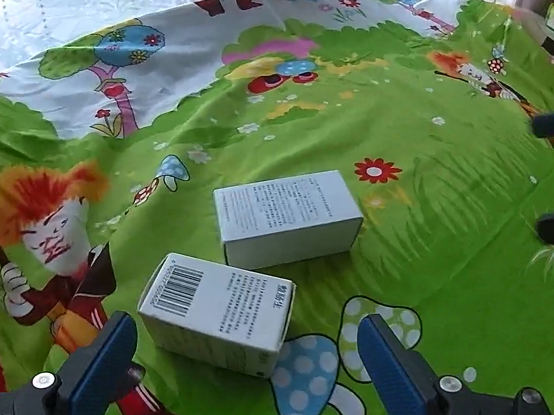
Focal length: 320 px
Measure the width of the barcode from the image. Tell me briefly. 1.6 cm wide.
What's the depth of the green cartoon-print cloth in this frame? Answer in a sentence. It's about 23.0 cm away.
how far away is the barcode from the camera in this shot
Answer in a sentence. Its depth is about 14.9 cm.
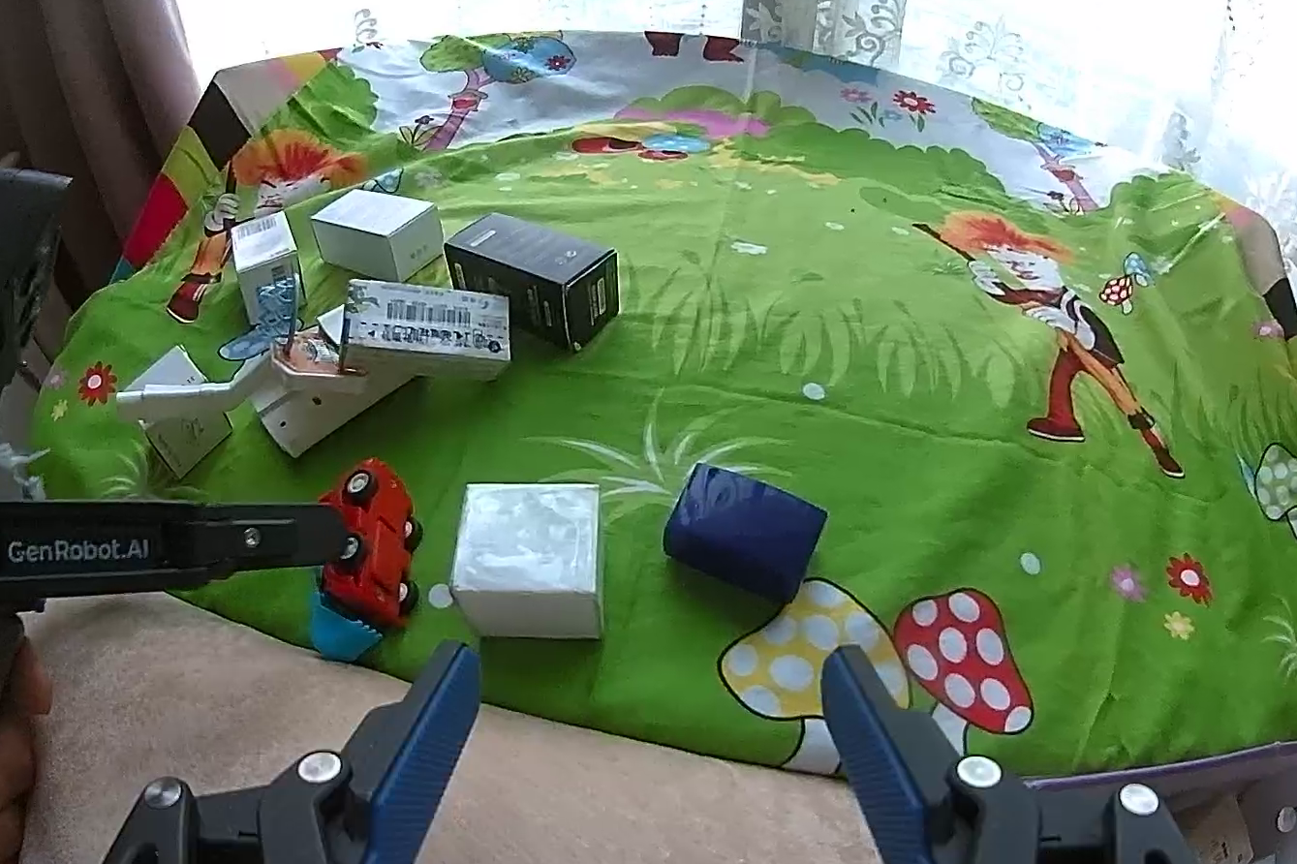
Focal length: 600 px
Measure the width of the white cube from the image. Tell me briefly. 4.4 cm wide.
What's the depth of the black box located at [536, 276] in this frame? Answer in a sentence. It's about 24.7 cm away.
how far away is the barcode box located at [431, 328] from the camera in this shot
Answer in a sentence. Its depth is about 22.7 cm.
